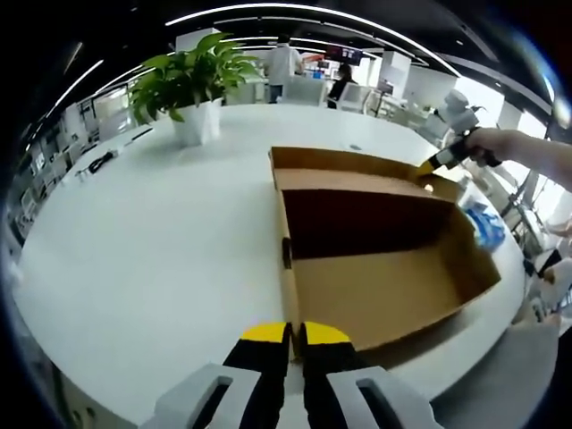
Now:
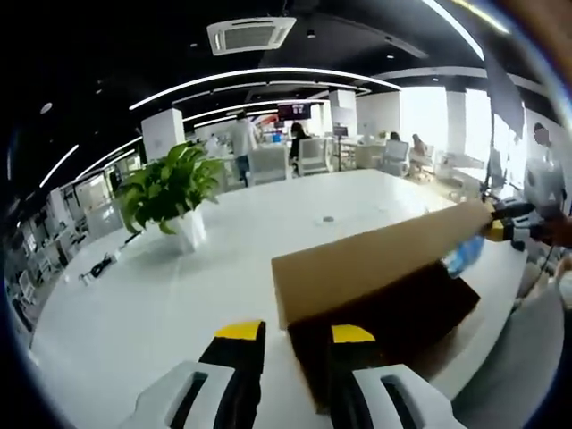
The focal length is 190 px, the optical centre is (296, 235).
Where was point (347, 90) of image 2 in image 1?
[403, 55]
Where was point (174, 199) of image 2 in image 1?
[193, 87]
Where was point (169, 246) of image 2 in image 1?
[176, 141]
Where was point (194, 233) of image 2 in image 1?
[205, 126]
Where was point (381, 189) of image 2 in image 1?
[415, 147]
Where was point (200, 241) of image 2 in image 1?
[211, 137]
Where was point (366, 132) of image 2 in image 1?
[411, 99]
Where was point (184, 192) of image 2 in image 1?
[206, 82]
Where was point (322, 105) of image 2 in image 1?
[373, 60]
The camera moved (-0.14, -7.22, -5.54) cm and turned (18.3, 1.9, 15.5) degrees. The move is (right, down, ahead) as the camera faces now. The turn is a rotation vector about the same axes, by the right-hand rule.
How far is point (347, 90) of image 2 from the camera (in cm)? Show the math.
Same point in image 1: (403, 55)
Lens distortion: too large to triangulate
Depth by eye ≈ 430.1 cm
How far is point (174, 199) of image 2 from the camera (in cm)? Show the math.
Same point in image 1: (193, 87)
Lens distortion: too large to triangulate
Depth by eye ≈ 43.2 cm
